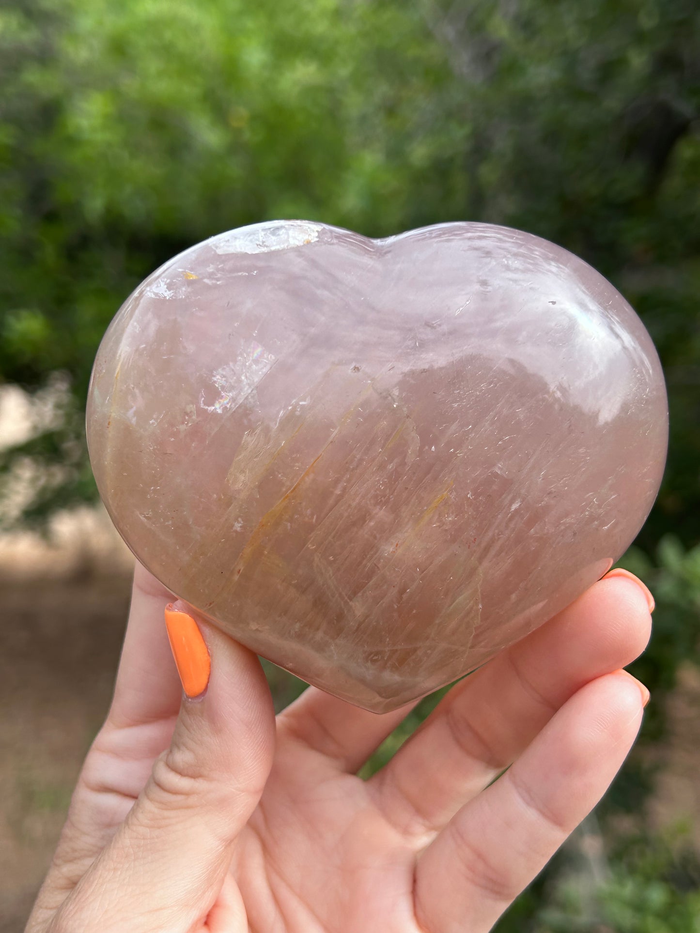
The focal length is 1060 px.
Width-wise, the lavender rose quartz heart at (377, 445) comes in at 10.8cm.
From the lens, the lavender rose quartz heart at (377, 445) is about 19.8cm away.
